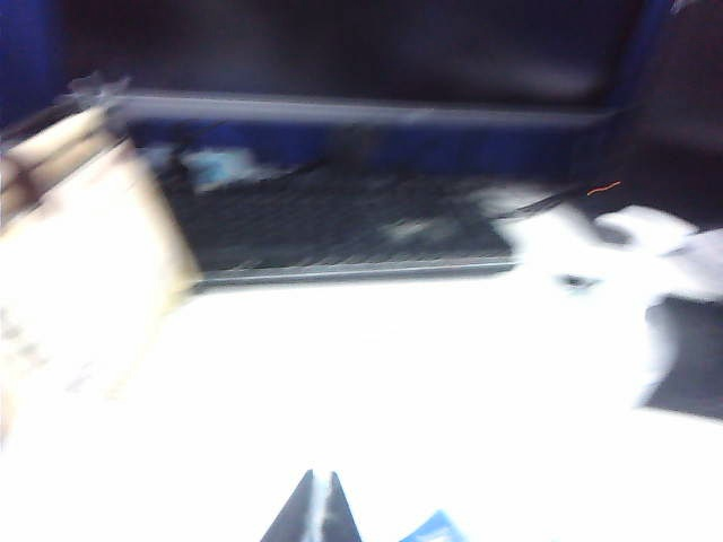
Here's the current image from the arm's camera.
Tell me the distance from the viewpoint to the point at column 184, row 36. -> 382 mm
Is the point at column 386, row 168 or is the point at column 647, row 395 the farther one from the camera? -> the point at column 386, row 168
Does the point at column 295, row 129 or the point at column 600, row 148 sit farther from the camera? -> the point at column 600, row 148
